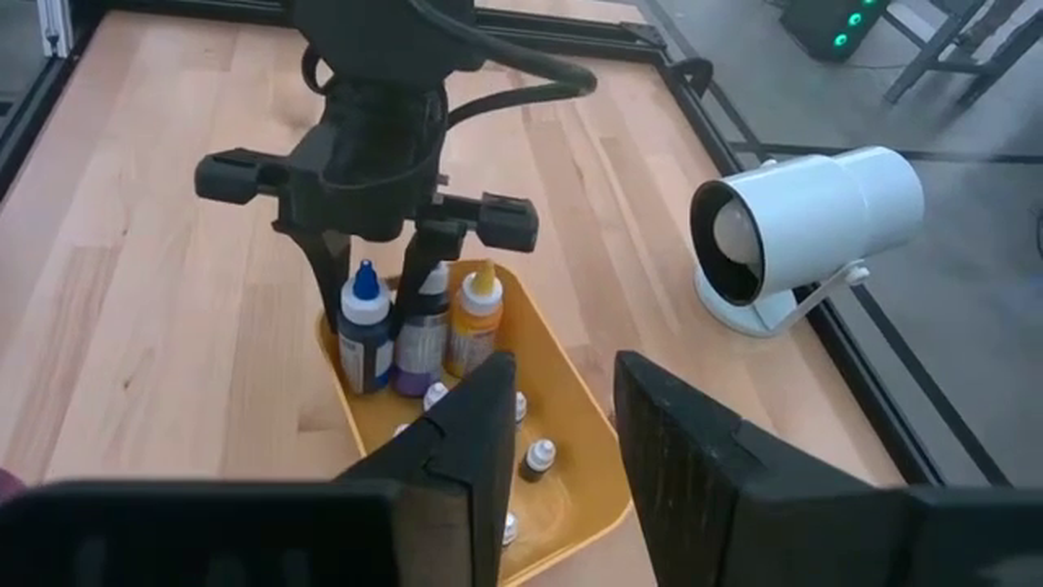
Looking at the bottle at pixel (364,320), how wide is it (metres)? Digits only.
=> 0.031
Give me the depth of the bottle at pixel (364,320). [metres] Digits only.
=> 0.311
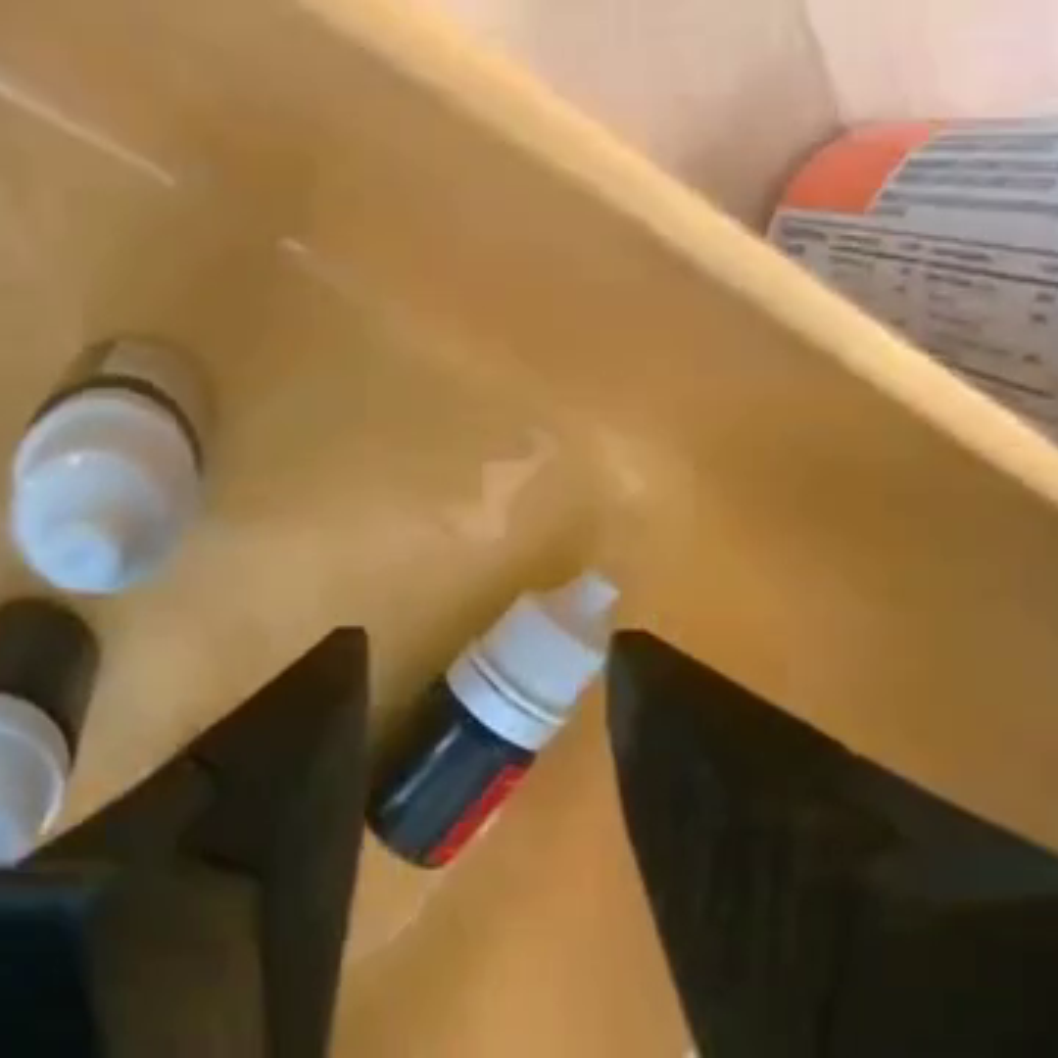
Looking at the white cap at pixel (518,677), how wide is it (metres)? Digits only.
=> 0.015
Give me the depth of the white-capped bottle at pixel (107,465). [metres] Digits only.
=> 0.086
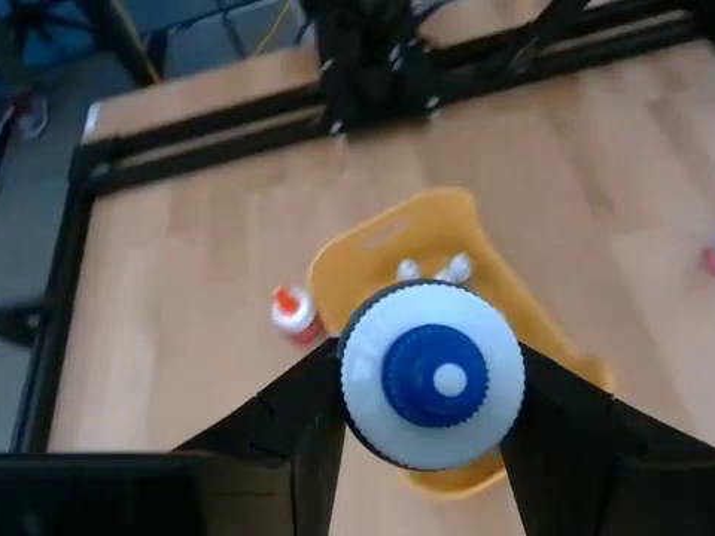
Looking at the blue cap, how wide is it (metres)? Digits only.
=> 0.016
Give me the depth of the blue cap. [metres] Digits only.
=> 0.069
